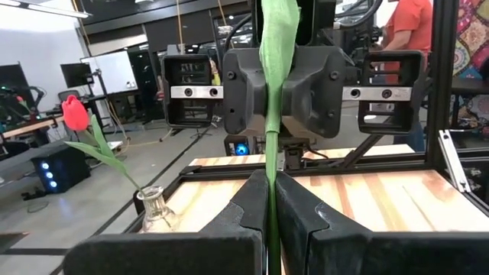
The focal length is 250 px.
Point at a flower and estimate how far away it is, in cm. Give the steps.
Pixel: (75, 114)
Edges: (68, 97), (81, 130)
Span in pixels = sqrt((81 - 68)**2 + (130 - 97)**2) = 35 px
Physical span ~ 4.9 cm
Depth = focal length * physical span / span in pixels = 250 * 4.9 / 35 = 35.0 cm
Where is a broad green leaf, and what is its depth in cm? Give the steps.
Pixel: (104, 147)
Edges: (90, 118), (109, 156)
Span in pixels = sqrt((109 - 90)**2 + (156 - 118)**2) = 42 px
Physical span ~ 6.6 cm
Depth = focal length * physical span / span in pixels = 250 * 6.6 / 42 = 39.3 cm
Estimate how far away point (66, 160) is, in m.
3.04
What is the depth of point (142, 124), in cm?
541.9
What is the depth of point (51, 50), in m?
4.41
